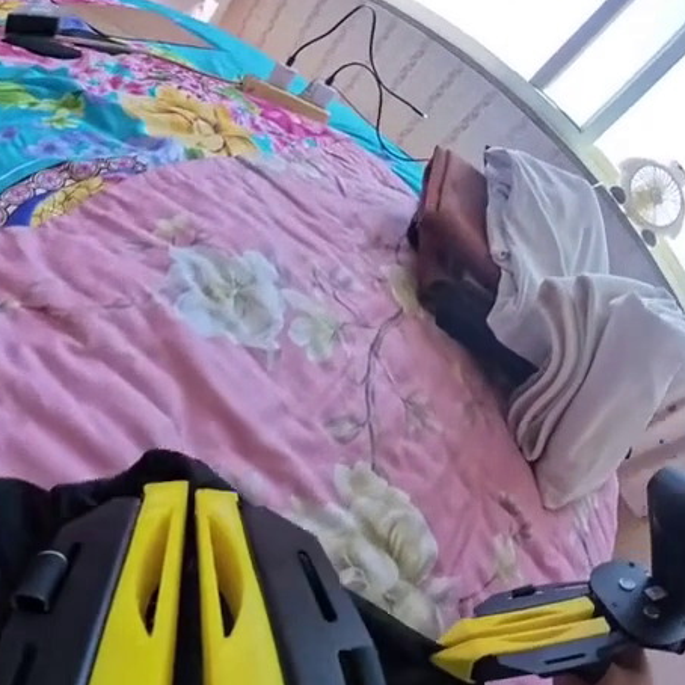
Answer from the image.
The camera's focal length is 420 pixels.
Q1. Is point (147, 264) or point (73, 399) the nearer one? Use a full sentence.
A1. For point (147, 264) versus point (73, 399), closer to the camera is point (73, 399).

Q2. What's the depth of point (402, 261) in this frame, in centimetres? Use a full sentence.
A2. Point (402, 261) lies at roughly 71.6 centimeters from the camera.

Q3. Point (267, 350) or point (249, 163), farther from camera? Use a full sentence.
A3. In this photo, of point (267, 350) and point (249, 163), the more distant one is point (249, 163).

Q4. Give the depth of point (530, 568) relative to the camera. Measure in centimetres. Use a full sentence.
A4. The depth of point (530, 568) is 48.7 centimeters.

Q5. what is distance of point (245, 190) to the camera
Measure in centimetres. Use a full sentence.
A5. From the lens, point (245, 190) is about 57.2 centimeters away.

